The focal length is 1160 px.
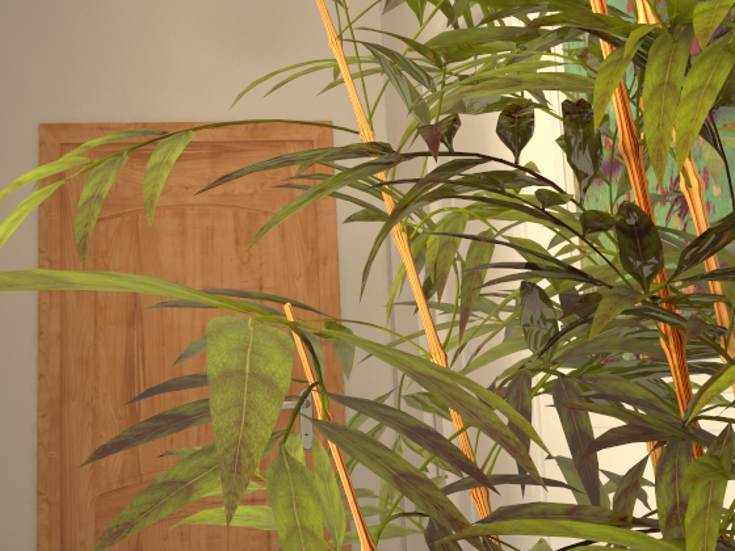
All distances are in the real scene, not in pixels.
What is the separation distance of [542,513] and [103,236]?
3.41m

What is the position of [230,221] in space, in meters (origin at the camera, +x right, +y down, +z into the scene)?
(-0.44, -0.18, 3.83)

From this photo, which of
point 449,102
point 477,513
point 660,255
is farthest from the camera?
point 477,513

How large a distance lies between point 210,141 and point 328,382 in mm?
871

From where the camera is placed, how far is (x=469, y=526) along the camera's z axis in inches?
17.6

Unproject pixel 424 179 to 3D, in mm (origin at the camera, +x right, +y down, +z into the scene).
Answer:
(23, -40, 477)

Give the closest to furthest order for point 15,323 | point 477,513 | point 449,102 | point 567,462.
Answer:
1. point 567,462
2. point 449,102
3. point 477,513
4. point 15,323

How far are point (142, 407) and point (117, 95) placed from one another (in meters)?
1.00

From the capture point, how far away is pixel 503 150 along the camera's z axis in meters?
2.57

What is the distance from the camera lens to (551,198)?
1.64 feet

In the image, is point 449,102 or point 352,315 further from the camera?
point 352,315

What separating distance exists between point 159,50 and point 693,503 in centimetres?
358

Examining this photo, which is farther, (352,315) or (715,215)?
(352,315)

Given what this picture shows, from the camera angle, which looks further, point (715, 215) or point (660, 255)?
point (715, 215)

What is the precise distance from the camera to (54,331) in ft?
12.1

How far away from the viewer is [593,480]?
53 cm

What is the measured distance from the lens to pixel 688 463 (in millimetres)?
486

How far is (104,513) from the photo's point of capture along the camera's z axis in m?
3.67

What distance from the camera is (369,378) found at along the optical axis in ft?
12.5

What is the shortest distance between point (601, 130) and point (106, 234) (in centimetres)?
321

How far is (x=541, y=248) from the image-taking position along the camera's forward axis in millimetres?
615

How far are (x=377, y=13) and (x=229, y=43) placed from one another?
0.52m

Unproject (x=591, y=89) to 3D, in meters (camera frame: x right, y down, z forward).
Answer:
(0.12, -0.10, 0.60)
